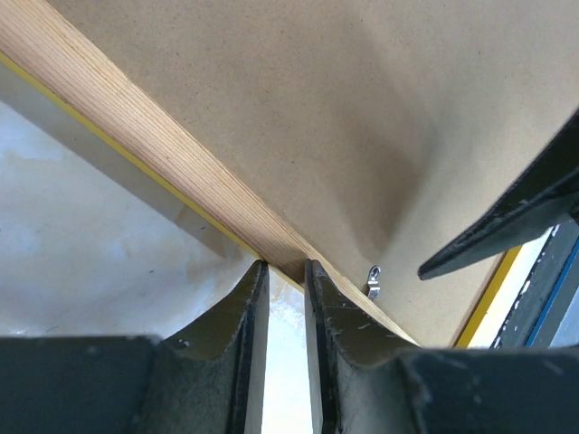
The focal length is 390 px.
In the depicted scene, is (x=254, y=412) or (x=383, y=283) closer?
(x=254, y=412)

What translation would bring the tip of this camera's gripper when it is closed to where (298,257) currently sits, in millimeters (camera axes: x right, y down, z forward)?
(5, -4, 1)

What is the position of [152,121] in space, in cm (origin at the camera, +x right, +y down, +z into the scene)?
(-3.8, -2.6, 10.8)

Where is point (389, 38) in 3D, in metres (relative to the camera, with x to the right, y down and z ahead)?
(0.041, -0.074, 0.162)

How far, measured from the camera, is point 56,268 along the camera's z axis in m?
0.114

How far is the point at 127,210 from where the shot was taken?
122 millimetres

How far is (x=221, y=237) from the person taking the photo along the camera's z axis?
14.6cm

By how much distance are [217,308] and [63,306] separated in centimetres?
5.6

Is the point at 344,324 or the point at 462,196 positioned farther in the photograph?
the point at 462,196

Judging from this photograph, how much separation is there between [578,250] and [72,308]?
457 mm

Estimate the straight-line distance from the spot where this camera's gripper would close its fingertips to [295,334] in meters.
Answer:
0.049

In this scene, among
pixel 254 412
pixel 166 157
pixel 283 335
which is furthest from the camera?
pixel 283 335

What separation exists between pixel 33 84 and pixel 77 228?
0.135ft

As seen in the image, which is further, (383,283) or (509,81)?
(509,81)

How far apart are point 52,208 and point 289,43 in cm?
9.2

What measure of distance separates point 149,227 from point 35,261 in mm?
33

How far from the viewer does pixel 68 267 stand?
116 millimetres

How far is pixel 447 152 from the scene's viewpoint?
0.673ft

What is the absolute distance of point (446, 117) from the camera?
0.197m

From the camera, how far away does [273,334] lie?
17.5 cm

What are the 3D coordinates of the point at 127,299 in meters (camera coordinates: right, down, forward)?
(-0.054, 0.028, 0.129)

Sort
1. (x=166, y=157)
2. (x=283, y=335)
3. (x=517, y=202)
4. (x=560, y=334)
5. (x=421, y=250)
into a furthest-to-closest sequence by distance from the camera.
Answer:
(x=560, y=334), (x=421, y=250), (x=283, y=335), (x=517, y=202), (x=166, y=157)

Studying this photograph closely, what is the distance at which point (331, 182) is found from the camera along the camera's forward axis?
0.526 feet

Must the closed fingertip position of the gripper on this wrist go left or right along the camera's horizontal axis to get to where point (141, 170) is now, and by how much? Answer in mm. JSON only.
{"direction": "left", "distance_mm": 43}

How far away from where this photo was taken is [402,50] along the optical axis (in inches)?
6.61

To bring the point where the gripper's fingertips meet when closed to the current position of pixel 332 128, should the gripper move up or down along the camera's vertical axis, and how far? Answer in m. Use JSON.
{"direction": "up", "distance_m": 0.054}

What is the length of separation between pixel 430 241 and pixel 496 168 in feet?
0.234
